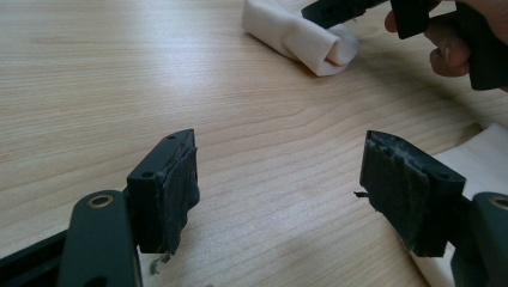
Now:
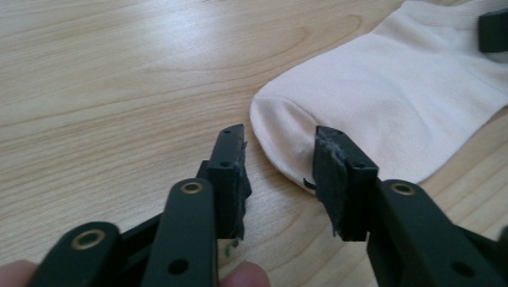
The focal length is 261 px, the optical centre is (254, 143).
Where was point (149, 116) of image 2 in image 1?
[214, 52]
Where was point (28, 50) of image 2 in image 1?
[139, 11]
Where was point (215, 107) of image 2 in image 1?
[254, 55]
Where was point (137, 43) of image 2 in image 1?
[204, 18]
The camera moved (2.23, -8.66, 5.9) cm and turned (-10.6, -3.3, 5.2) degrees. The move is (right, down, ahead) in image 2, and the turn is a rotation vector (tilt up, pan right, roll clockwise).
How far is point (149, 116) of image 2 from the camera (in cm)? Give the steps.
In image 1: (214, 52)
Lens distortion: small
With the camera's turn undone = (214, 52) rotated by (10.6, 3.3, -5.2) degrees = (216, -2)
Shift in y = -2 - 116 = -118 px
Pixels from centre = -2 - 143 = -145 px
Depth = (focal length * move down - pixels from centre * move ahead) / shift = (261 * (-8.66) - (-145) * 5.9) / (-118) = (-2260.26 - (-855.5)) / (-118) = -1404.76 / (-118) = 11.9 cm
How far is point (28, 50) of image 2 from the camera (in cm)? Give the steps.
In image 1: (139, 11)
Lens distortion: small
With the camera's turn undone = (139, 11) rotated by (10.6, 3.3, -5.2) degrees = (130, -40)
Shift in x = 130 - 28 = 102 px
Pixels from centre = 130 - 254 = -124 px
Depth = (focal length * move right - pixels from centre * move ahead) / shift = (261 * 2.23 - (-124) * 5.9) / 102 = (582.03 - (-731.6)) / 102 = 1313.63 / 102 = 12.9 cm
